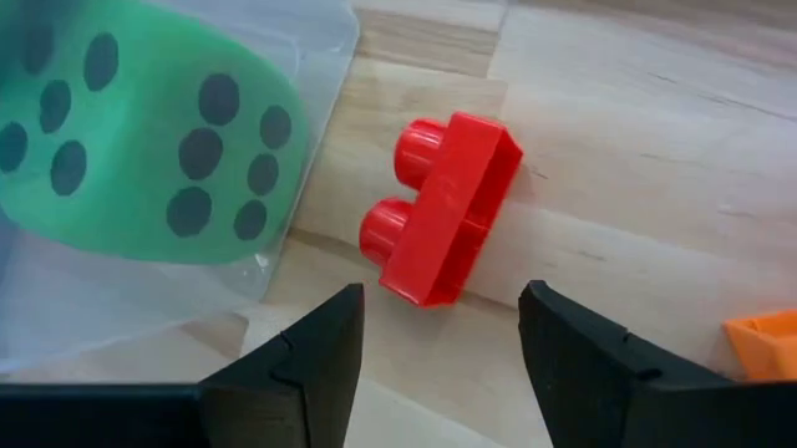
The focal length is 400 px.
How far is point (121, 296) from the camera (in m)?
0.227
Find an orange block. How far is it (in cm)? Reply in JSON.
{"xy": [762, 342], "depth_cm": 10.5}
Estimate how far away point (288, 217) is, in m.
0.183
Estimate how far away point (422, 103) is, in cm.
17.0
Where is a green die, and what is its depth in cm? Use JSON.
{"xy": [137, 137], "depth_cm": 11.2}
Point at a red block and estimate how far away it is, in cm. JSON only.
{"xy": [442, 204], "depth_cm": 13.1}
